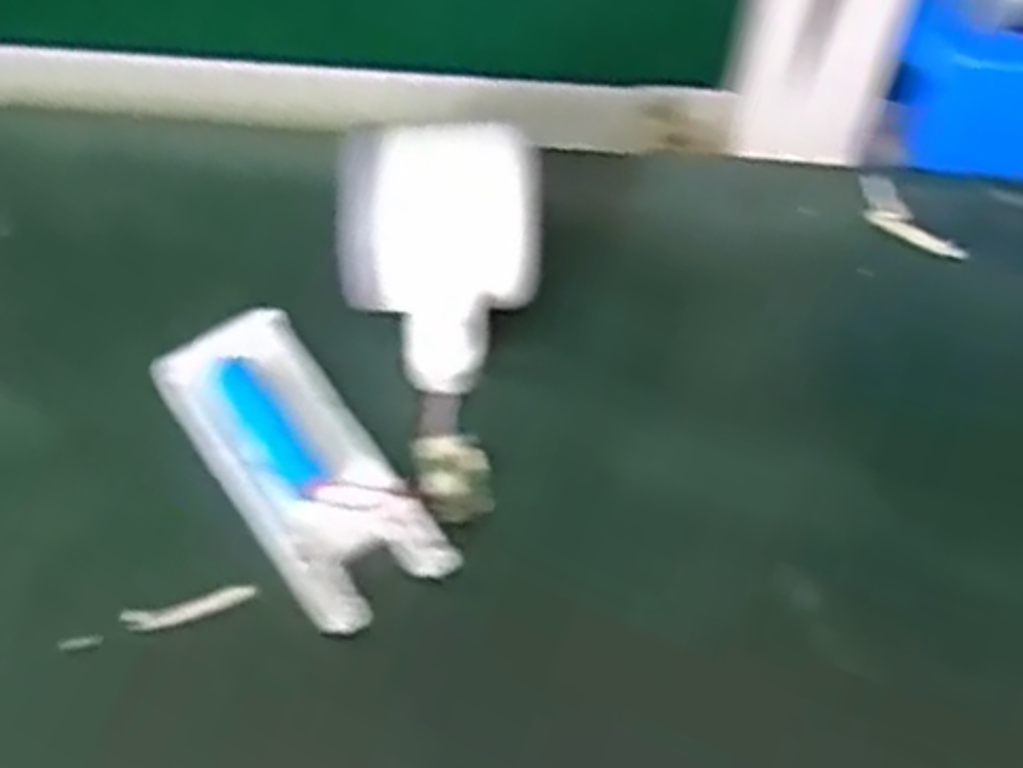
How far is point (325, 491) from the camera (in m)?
0.409
